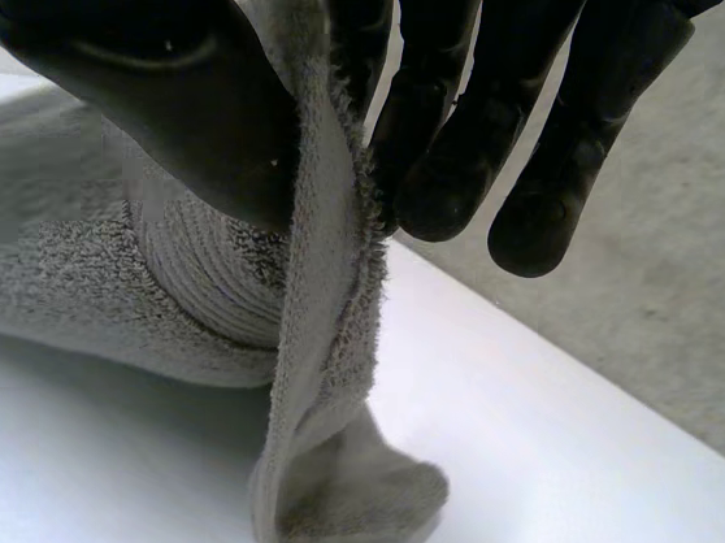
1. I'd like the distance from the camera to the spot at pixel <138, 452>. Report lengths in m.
Its depth is about 0.339 m.
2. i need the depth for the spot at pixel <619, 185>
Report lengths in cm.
The spot at pixel <619, 185> sits about 63.6 cm away.
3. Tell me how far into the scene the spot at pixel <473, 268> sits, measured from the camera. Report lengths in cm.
Roughly 76.6 cm.
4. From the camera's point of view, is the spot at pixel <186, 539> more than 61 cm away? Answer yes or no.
no
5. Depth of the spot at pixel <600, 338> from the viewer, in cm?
It's about 68.3 cm away.
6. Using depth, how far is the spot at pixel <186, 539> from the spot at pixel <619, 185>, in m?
They're about 0.604 m apart.
